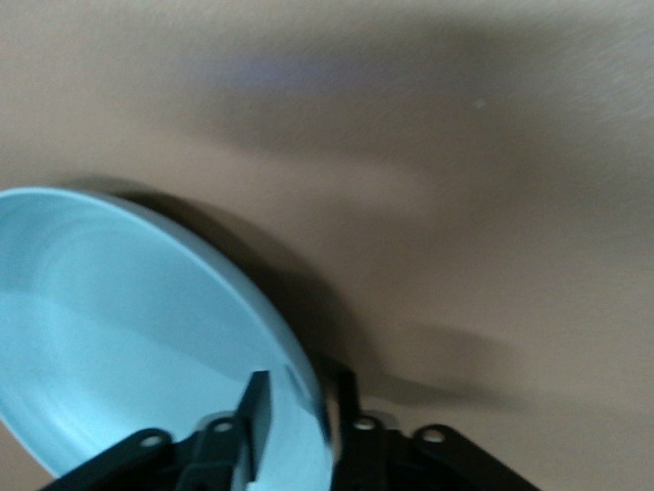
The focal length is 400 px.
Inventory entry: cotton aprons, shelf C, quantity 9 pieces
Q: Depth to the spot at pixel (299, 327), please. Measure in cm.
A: 16.0 cm
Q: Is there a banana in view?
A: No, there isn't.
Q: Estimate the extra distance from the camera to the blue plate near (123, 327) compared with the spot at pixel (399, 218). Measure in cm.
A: 6.2 cm
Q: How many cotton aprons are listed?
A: The entry lists 9 pieces.
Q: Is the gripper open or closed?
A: The gripper is partly open, with its jaws on either side of the rim.
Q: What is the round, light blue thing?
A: A plate or shallow bowl.
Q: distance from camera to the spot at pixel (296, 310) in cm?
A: 15.7 cm
